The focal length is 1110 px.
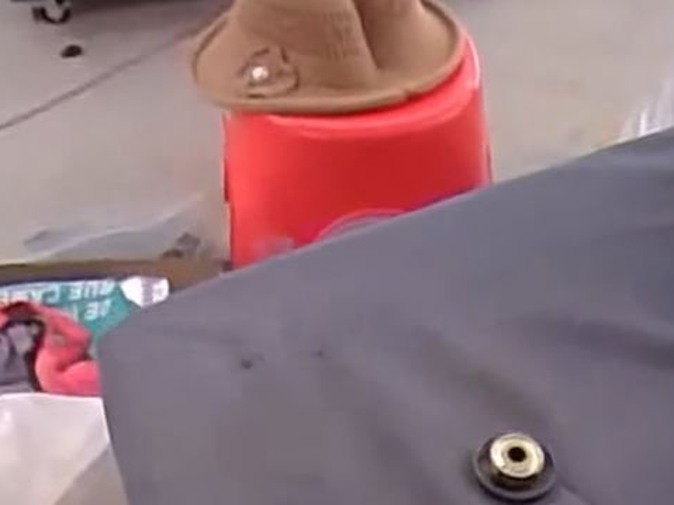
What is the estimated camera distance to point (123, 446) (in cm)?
47.7

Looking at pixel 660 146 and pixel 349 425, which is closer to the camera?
pixel 349 425

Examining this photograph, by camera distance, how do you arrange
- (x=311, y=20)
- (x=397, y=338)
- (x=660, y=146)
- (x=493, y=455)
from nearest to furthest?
(x=493, y=455), (x=397, y=338), (x=660, y=146), (x=311, y=20)

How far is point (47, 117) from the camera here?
151.0 centimetres

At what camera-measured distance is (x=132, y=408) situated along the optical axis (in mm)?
486

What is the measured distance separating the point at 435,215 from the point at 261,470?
0.626 feet

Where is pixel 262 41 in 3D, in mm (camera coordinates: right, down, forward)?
(-74, -207, 1087)

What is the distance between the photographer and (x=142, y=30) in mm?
1650

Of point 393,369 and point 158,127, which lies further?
point 158,127

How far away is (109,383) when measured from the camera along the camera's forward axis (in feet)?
1.629

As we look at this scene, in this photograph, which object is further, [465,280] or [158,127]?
[158,127]

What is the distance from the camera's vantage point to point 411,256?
56.6 cm

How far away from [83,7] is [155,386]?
51.94 inches

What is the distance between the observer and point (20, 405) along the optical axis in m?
0.700

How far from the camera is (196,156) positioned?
4.651 ft

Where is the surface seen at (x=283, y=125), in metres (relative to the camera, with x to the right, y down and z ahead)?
(-0.052, -0.123, 1.080)

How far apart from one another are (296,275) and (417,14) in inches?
25.50

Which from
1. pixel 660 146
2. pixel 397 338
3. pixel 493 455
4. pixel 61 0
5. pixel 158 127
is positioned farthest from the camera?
pixel 61 0

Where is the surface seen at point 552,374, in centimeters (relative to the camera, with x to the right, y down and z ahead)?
(9.8, 5.6, 51.3)

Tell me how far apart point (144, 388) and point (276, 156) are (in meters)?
0.633

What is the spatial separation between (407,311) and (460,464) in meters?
0.088

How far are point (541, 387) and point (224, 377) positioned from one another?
5.64 inches

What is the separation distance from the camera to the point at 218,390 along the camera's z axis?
501 mm
